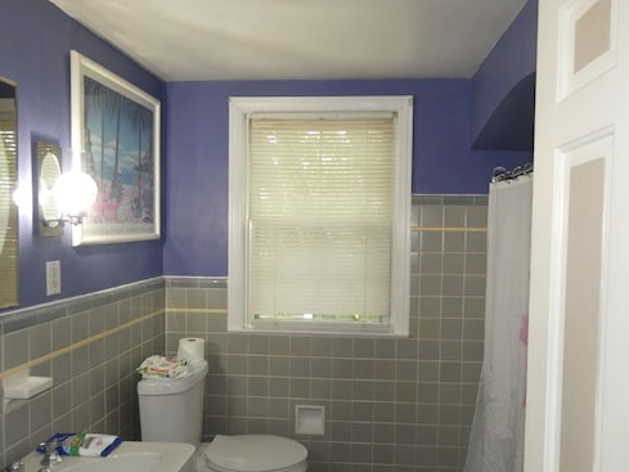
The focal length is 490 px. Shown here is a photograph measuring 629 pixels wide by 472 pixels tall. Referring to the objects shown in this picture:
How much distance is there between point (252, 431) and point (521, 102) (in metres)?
2.14

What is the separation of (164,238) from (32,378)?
4.02 feet

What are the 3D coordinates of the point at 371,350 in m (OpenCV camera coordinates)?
(0.31, 0.62, 2.64)

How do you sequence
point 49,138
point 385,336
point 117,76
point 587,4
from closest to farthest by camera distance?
1. point 587,4
2. point 49,138
3. point 117,76
4. point 385,336

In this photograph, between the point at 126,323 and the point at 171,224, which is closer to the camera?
the point at 126,323

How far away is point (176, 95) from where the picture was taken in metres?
2.76

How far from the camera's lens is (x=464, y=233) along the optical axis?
2609 millimetres

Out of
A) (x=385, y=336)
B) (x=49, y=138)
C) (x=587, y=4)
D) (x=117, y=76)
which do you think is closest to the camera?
(x=587, y=4)

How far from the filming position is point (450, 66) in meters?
2.41

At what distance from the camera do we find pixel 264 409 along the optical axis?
2706 mm

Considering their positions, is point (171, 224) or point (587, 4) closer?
point (587, 4)

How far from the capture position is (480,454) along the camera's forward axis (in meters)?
2.29

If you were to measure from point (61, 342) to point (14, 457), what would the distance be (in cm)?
41

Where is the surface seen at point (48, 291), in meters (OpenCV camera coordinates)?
(-0.94, 0.20, 1.77)

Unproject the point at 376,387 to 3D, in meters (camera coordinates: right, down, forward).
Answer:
(0.34, 0.83, 2.64)

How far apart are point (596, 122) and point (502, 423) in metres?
1.53

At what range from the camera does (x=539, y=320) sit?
102 cm

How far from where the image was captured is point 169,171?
9.07ft

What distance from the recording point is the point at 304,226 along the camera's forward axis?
8.88 feet

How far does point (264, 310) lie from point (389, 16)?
1.62m

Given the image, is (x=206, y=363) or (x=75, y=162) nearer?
(x=75, y=162)

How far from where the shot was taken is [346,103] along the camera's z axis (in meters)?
2.65

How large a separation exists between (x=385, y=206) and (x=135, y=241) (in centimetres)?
129
